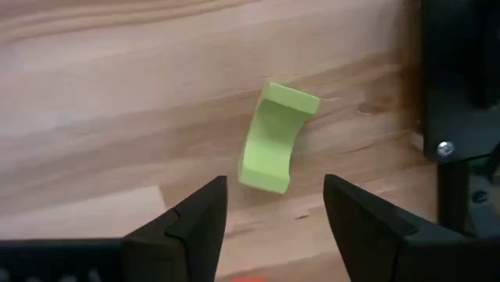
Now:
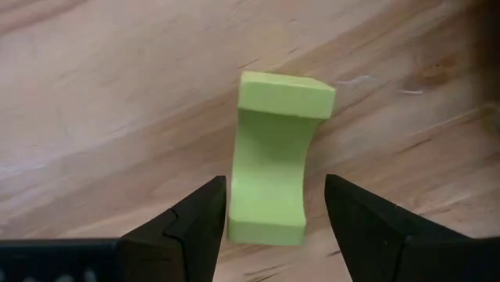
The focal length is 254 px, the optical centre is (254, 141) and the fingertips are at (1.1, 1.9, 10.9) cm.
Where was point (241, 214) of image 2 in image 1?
[249, 164]
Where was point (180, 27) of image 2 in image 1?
[230, 46]
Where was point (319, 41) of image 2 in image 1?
[314, 71]
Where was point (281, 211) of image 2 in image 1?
[275, 168]
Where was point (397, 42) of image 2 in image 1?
[360, 81]
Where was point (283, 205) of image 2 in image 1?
[277, 165]
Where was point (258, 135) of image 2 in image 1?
[270, 119]
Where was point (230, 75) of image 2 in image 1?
[255, 82]
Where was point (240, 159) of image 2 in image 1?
[255, 131]
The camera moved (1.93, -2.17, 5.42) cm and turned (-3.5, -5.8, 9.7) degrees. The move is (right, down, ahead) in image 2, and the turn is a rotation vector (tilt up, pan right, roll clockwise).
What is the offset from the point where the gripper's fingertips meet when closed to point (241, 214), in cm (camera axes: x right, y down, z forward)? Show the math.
Match in image 1: (249, 164)
Lens distortion: small
Corrected for the turn = (249, 164) rotated by (3.5, 5.8, -9.7) degrees = (277, 147)
Parallax in y = 147 - 214 = -67 px
Pixels from centre = 147 - 141 = 6 px
Depth = (focal length * move down - pixels from centre * move ahead) / parallax = (254 * (-2.17) - 6 * 5.42) / (-67) = (-551.18 - 32.52) / (-67) = -583.7 / (-67) = 8.7 cm
Right of the camera = (x - centre x) * depth / focal length = (241 - 254) * 8.7 / 254 = -0.4 cm
Down from the camera = (y - centre y) * depth / focal length = (214 - 141) * 8.7 / 254 = 2.5 cm
Offset = (right, down, depth) - fingertips = (-0.4, 2.5, 8.7) - (1.1, 1.9, 10.9) = (-1.5, 0.6, -2.2) cm
Would the fingertips close on that exact spot? yes
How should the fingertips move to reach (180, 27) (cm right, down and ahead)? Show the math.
Match in image 1: (230, 46)
Lens distortion: small
Corrected for the turn = (230, 46) rotated by (3.5, 5.8, -9.7) degrees = (238, 32)
Parallax in x = 238 - 180 = 58 px
Pixels from centre = 238 - 254 = -16 px
Depth = (focal length * move right - pixels from centre * move ahead) / parallax = (254 * 1.93 - (-16) * 5.42) / 58 = (490.22 - (-86.72)) / 58 = 576.94 / 58 = 9.9 cm
Right of the camera = (x - centre x) * depth / focal length = (180 - 254) * 9.9 / 254 = -2.9 cm
Down from the camera = (y - centre y) * depth / focal length = (27 - 141) * 9.9 / 254 = -4.4 cm
Offset = (right, down, depth) - fingertips = (-2.9, -4.4, 9.9) - (1.1, 1.9, 10.9) = (-4.0, -6.3, -1.0) cm
Would the fingertips close on that exact spot? no
